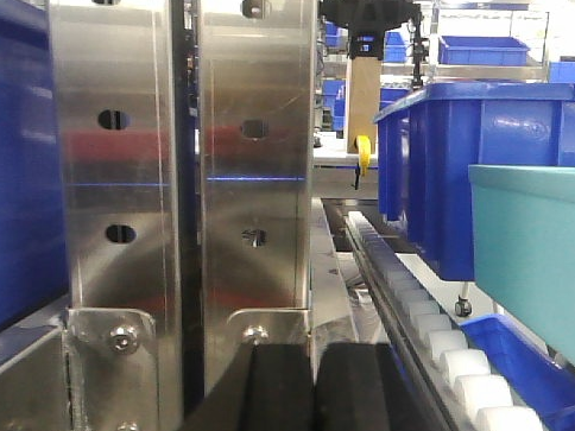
Prompt: Find any steel uprights. Give the pixel, then the depth in metres. If it isn't there, say 'null'.
Response: column 176, row 134, 0.246 m

Prompt: Estimate the distance that separates the point at column 421, row 369 and the point at column 250, row 261.
Response: Approximately 0.157 m

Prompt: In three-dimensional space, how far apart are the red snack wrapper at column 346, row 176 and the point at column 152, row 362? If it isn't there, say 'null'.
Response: null

Prompt: For the point at column 436, row 156 and the point at column 125, row 404, whose distance to the camera is larger?
Response: The point at column 436, row 156

Prompt: Next, the distance between the point at column 296, row 382 and the white rollers at column 460, row 369. If it isn't there, say 'null'.
Response: Approximately 0.267 m

